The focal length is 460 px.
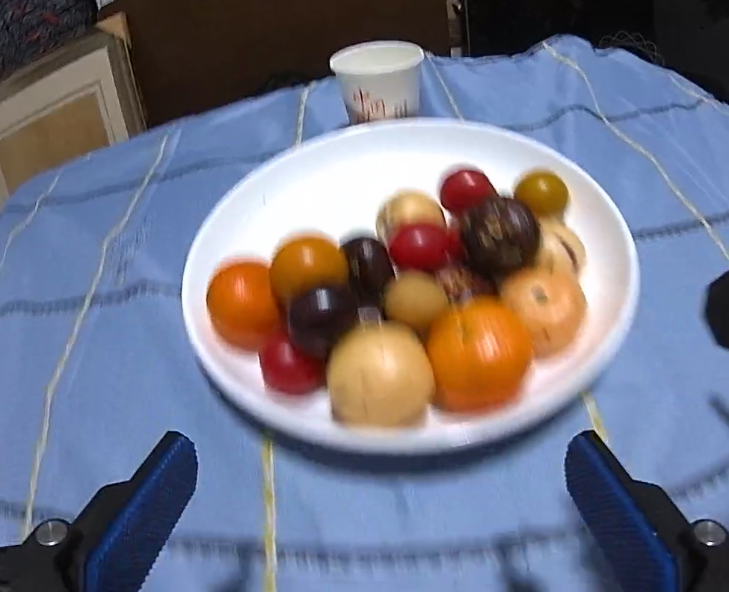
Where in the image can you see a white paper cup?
[377,80]

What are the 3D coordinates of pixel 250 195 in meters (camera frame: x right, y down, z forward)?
(-0.079, -0.069, 0.305)

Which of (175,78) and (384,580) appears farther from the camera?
(175,78)

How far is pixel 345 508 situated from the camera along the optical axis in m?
0.185

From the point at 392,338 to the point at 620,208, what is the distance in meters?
0.222

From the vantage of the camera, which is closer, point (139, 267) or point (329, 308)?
point (329, 308)

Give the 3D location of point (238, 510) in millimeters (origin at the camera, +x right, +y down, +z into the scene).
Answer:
(-58, 97, 188)

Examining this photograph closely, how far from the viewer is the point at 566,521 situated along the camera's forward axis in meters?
0.165

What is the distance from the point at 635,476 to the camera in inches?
6.74

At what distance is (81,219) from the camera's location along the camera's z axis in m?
0.383

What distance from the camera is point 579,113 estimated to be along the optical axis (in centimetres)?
36.6

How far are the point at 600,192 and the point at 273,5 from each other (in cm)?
104.3

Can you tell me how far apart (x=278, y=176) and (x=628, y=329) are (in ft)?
0.822

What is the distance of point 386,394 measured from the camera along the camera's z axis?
170 mm

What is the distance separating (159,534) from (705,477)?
224 millimetres

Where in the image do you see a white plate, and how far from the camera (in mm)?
[312, 170], 326 mm

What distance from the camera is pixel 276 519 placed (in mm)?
184

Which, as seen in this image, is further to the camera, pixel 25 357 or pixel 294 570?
pixel 25 357

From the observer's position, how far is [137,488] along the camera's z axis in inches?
3.19

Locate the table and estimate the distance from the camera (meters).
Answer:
(723,177), 0.298 meters
